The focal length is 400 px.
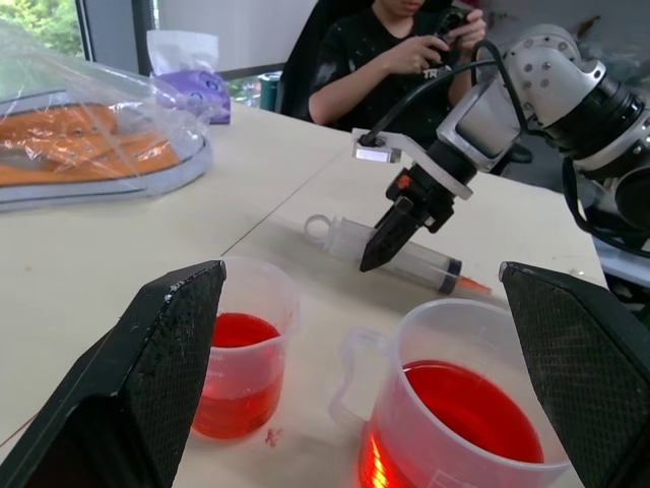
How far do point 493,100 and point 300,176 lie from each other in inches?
12.22

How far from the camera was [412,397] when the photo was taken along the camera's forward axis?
15.9 centimetres

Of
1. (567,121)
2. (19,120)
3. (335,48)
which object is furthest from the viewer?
(335,48)

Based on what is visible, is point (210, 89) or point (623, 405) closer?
point (623, 405)

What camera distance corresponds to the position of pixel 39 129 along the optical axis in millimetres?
414

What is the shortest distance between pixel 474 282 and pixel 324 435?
0.727 ft

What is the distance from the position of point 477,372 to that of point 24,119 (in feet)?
1.594

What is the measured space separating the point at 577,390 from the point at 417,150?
0.284 meters

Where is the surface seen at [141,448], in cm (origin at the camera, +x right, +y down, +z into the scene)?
(-2.8, 3.1, 6.0)

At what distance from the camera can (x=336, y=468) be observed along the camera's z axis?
225 millimetres

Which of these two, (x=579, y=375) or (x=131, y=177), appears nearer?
(x=579, y=375)

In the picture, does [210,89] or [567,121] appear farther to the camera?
[210,89]

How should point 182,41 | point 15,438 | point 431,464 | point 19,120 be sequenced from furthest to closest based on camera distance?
point 182,41
point 19,120
point 15,438
point 431,464

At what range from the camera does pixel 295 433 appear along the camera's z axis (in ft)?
0.781

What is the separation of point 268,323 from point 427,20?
1.093 meters

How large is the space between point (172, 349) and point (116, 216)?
39.9 centimetres

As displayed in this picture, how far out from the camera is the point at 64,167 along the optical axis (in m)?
0.406

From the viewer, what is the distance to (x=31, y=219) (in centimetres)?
39.0

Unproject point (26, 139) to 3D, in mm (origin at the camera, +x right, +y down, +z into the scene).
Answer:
(-304, -109, 401)

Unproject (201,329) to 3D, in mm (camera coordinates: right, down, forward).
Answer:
(-26, 18, 84)

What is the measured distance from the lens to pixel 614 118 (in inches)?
11.42

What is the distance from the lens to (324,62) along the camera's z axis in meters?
1.019

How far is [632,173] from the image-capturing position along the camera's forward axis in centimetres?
29.8
